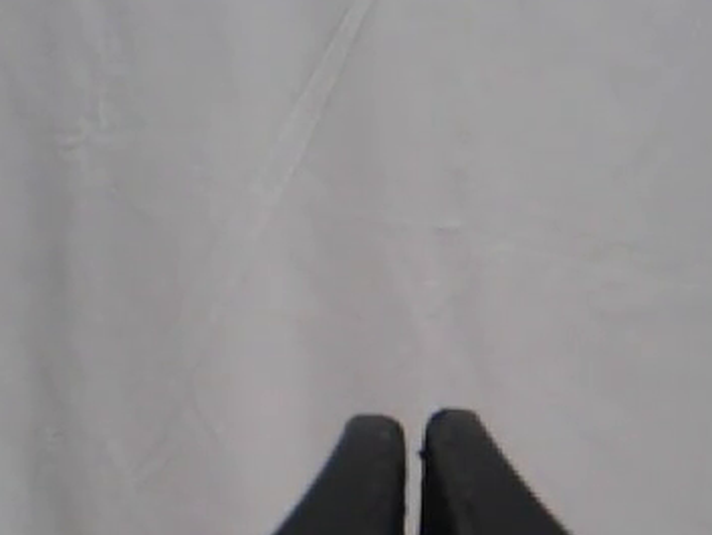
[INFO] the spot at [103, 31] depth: 78.3 cm
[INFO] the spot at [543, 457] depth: 73.9 cm
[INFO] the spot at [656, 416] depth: 70.9 cm
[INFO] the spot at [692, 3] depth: 65.4 cm
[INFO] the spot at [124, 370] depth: 83.3 cm
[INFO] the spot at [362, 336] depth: 76.4 cm
